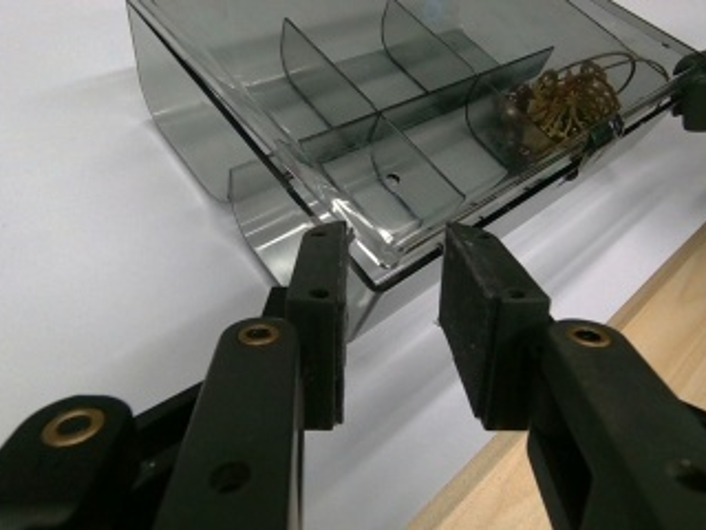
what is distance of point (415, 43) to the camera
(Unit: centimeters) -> About 22.0 centimetres.
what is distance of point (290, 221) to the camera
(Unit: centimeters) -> About 13.2 centimetres.
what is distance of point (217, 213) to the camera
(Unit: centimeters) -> About 16.7 centimetres.
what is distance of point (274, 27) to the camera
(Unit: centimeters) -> About 19.2 centimetres.
